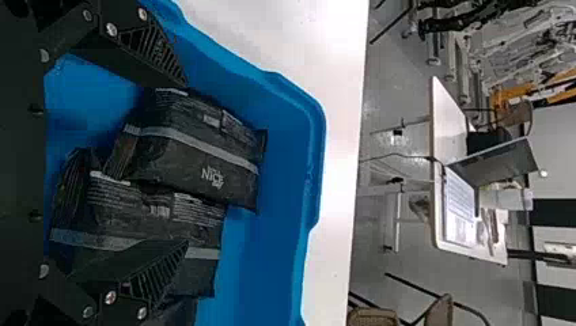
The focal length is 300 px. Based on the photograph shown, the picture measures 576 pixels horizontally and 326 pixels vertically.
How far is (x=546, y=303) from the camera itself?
7420 mm

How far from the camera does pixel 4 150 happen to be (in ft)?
0.257

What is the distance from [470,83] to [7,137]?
5.177 m

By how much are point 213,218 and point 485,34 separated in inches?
213.94

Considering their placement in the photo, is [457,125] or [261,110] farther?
[457,125]

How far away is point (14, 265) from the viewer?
0.266 feet

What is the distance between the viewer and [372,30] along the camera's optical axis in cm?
227.9

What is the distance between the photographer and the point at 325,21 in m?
0.455

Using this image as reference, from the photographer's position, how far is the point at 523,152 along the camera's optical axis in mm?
924

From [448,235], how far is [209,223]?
0.923 m

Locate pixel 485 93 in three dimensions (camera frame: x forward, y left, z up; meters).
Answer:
(4.943, -3.260, 1.161)

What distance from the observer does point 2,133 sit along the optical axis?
7.8 centimetres

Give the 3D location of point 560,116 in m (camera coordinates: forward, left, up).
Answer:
(7.988, -7.304, 1.244)

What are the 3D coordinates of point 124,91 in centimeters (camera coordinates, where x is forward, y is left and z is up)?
(23.0, 13.2, 5.5)

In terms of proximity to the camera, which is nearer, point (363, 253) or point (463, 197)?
point (463, 197)

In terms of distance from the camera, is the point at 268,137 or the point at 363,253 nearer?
the point at 268,137

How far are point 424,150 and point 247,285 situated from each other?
2.956m

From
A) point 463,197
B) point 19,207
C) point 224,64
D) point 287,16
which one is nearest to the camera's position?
point 19,207

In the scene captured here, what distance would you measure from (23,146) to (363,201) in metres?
1.954

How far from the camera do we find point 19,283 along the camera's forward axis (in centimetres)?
8.2

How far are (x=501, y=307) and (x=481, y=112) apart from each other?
3.396 m

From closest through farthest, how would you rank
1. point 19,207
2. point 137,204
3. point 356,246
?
1. point 19,207
2. point 137,204
3. point 356,246

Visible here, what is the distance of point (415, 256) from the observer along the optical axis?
8.130ft
